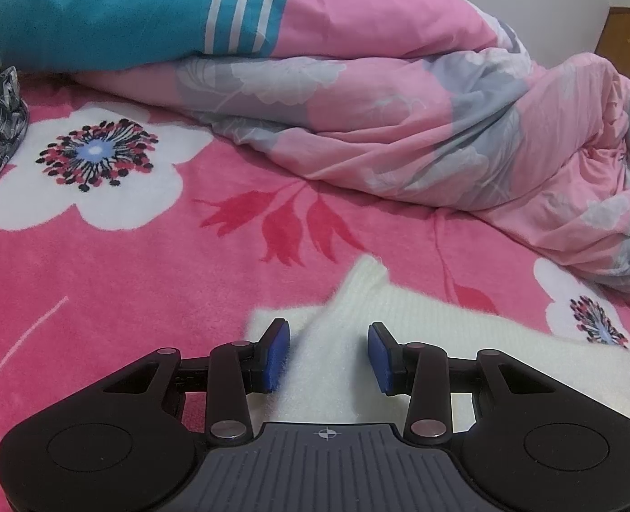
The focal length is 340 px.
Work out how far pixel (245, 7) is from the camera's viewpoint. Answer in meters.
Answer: Approximately 0.267 m.
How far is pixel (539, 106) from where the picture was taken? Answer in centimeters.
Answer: Pixel (539, 106) sits about 31.1 cm away.
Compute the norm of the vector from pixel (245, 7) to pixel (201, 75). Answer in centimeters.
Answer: Around 8.5 cm, point to point.
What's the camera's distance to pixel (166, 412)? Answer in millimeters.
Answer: It's roughly 64 mm from the lens.
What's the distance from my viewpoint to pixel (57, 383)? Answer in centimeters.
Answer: About 10.9 cm from the camera.
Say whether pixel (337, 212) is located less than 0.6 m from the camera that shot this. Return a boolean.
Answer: True
